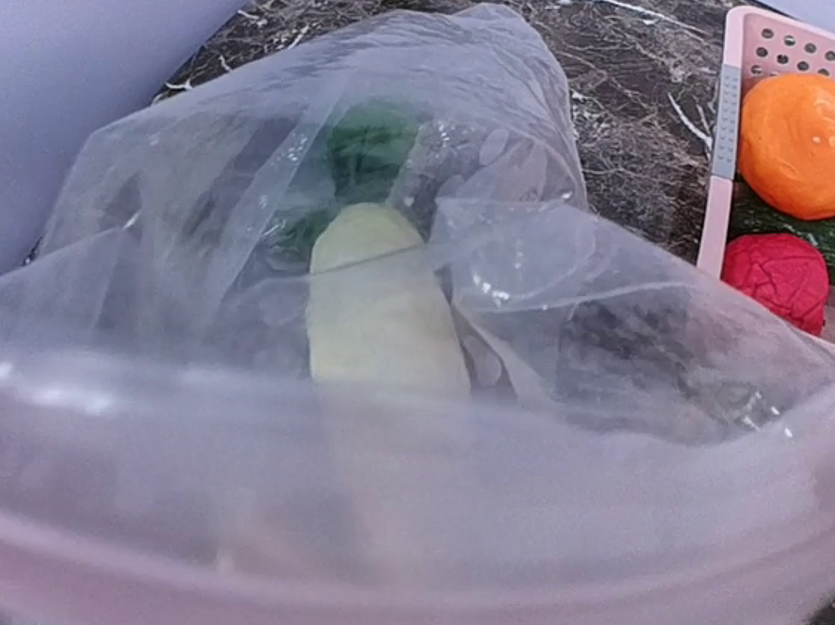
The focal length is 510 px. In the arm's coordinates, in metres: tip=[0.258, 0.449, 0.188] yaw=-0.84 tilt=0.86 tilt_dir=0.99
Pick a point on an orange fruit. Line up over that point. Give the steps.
Orange fruit: at (808, 127)
Where the gripper would land: (482, 535)
Error right in the picture ≈ 0.185 m
Error up in the picture ≈ 0.162 m
Picture right, in the arm's axes = (cos(yaw), sin(yaw)) = (cos(-0.84), sin(-0.84)) = (0.667, -0.745)
Picture up, in the arm's axes = (-sin(yaw), cos(yaw)) = (0.745, 0.667)
Move = error right · picture right + error up · picture up = 0.185 · (0.667, -0.745) + 0.162 · (0.745, 0.667) = (0.244, -0.030) m
Target = tip + move = (0.258, 0.449) + (0.244, -0.030) = (0.502, 0.419) m
Length of the move = √(0.244² + (-0.030)²) = 0.246 m
Lined up before the move (within 0.02 m)? 0.246 ≥ 0.02, so no
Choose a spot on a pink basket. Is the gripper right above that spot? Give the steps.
Pink basket: at (765, 43)
Where the gripper would land: (482, 535)
Error right in the picture ≈ 0.213 m
Error up in the picture ≈ 0.255 m
Picture right, in the arm's axes = (cos(yaw), sin(yaw)) = (cos(-0.84), sin(-0.84)) = (0.667, -0.745)
Picture up, in the arm's axes = (-sin(yaw), cos(yaw)) = (0.745, 0.667)
Move = error right · picture right + error up · picture up = 0.213 · (0.667, -0.745) + 0.255 · (0.745, 0.667) = (0.332, 0.011) m
Target = tip + move = (0.258, 0.449) + (0.332, 0.011) = (0.590, 0.460) m
Length of the move = √(0.332² + 0.011²) = 0.332 m
Lined up (within 0.02 m)? 0.332 ≥ 0.02, so no
